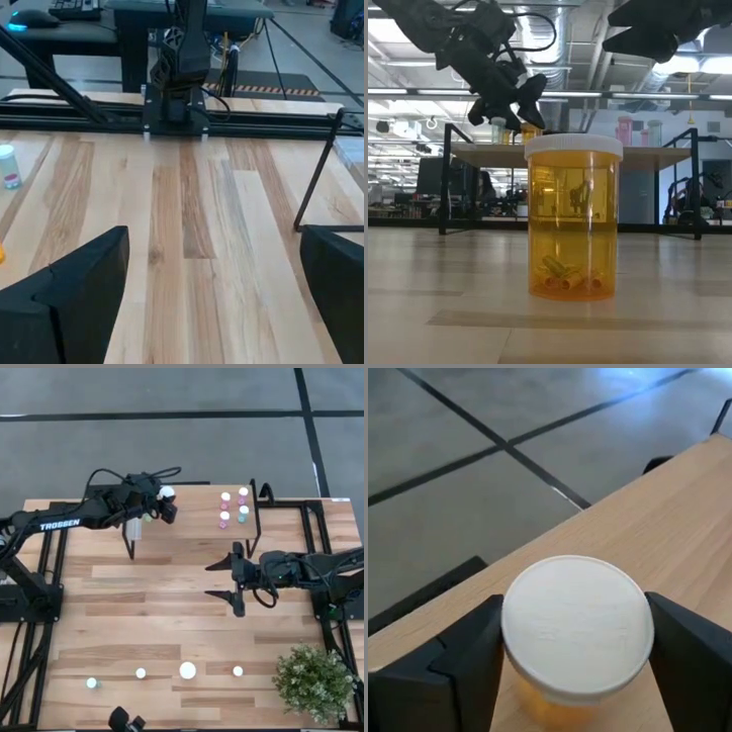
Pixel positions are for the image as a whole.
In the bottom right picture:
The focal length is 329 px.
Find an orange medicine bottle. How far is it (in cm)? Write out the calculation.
Pixel: (575, 625)
Edges: (514, 580), (620, 688)
Apparent size = √((620 - 514)² + (688 - 580)²) = 151 px
Physical size ≈ 4.3 cm
Depth = focal length × physical size / apparent size = 329 × 4.3 / 151 = 9.4 cm
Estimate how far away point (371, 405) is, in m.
2.295
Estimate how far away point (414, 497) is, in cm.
169.4
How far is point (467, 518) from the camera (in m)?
1.612
